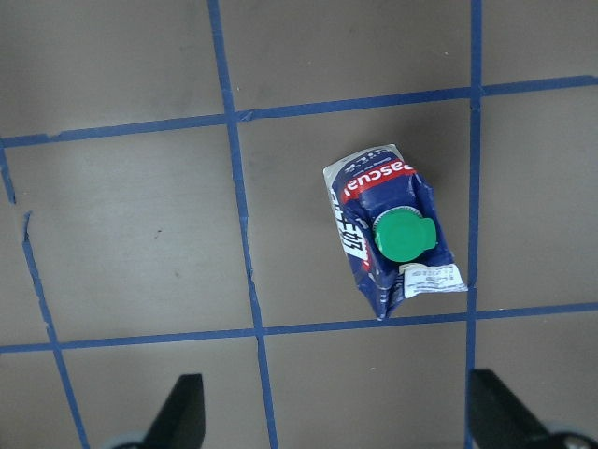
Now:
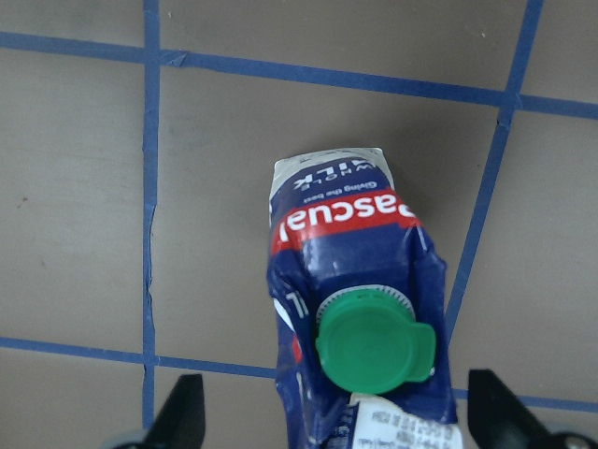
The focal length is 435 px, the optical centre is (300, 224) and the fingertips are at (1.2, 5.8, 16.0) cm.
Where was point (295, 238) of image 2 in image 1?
[353, 193]
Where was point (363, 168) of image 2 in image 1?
[382, 152]
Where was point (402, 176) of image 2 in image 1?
[413, 160]
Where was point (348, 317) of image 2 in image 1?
[388, 223]
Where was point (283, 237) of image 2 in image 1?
[347, 193]
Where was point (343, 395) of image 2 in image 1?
[394, 267]
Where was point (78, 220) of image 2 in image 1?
[197, 238]
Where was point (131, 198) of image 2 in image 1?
[230, 215]
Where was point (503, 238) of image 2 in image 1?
[495, 188]
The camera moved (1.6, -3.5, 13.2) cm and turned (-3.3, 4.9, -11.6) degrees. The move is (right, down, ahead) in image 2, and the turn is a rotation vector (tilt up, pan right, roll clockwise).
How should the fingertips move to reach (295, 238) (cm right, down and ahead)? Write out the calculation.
Same point in image 1: (353, 193)
Lens distortion: small
Without the rotation = (353, 193) rotated by (3.3, -4.9, 11.6) degrees = (324, 176)
Shift in y = 176 − 238 = -62 px
Pixels from centre = 176 − 224 = -48 px
Depth = (focal length × move down − pixels from centre × move ahead) ÷ shift = (435 × (-3.5) − (-48) × 13.2) ÷ (-62) = (-1522.5 − (-633.6)) ÷ (-62) = -888.9 ÷ (-62) = 14.3 cm
Right of the camera = (x − centre x) × depth ÷ focal length = (295 − 300) × 14.3 ÷ 435 = -0.2 cm
Down from the camera = (y − centre y) × depth ÷ focal length = (238 − 224) × 14.3 ÷ 435 = 0.5 cm
Offset = (right, down, depth) − fingertips = (-0.2, 0.5, 14.3) − (1.2, 5.8, 16.0) = (-1.4, -5.3, -1.7) cm
Would the fingertips close on that exact spot? no
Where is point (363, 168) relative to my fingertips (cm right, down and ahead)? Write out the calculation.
Same point in image 1: (382, 152)
Lens distortion: small
Without the rotation = (382, 152) rotated by (3.3, -4.9, 11.6) degrees = (360, 142)
Shift in y = 142 − 168 = -26 px
Pixels from centre = 142 − 224 = -82 px
Depth = (focal length × move down − pixels from centre × move ahead) ÷ shift = (435 × (-3.5) − (-82) × 13.2) ÷ (-26) = (-1522.5 − (-1082.4)) ÷ (-26) = -440.1 ÷ (-26) = 16.9 cm
Right of the camera = (x − centre x) × depth ÷ focal length = (363 − 300) × 16.9 ÷ 435 = 2.4 cm
Down from the camera = (y − centre y) × depth ÷ focal length = (168 − 224) × 16.9 ÷ 435 = -2.2 cm
Offset = (right, down, depth) − fingertips = (2.4, -2.2, 16.9) − (1.2, 5.8, 16.0) = (1.2, -8.0, 0.9) cm
Would the fingertips close on that exact spot? no
